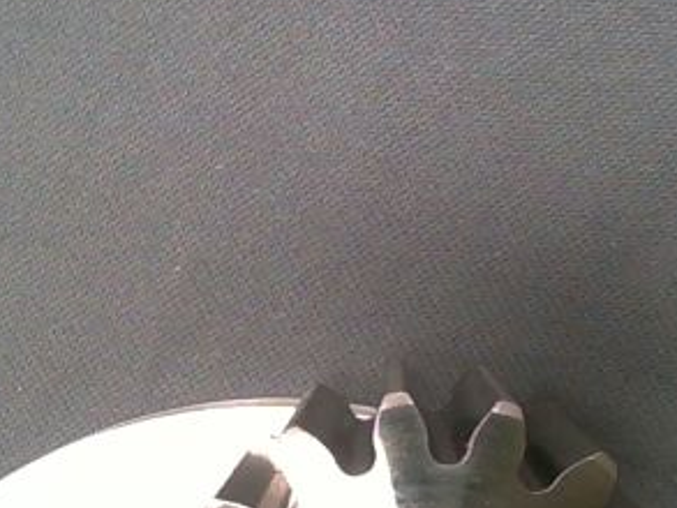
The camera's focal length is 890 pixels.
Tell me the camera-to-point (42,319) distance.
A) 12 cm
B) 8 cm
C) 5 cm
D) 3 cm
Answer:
A)
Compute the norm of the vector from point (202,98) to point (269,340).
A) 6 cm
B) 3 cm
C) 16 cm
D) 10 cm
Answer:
B)
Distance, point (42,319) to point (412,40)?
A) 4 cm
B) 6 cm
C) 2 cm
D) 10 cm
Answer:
B)
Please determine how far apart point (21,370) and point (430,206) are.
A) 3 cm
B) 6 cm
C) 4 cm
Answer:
B)
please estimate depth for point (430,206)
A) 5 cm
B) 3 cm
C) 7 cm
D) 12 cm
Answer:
D)
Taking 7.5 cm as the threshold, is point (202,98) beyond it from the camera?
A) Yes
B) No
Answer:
A)
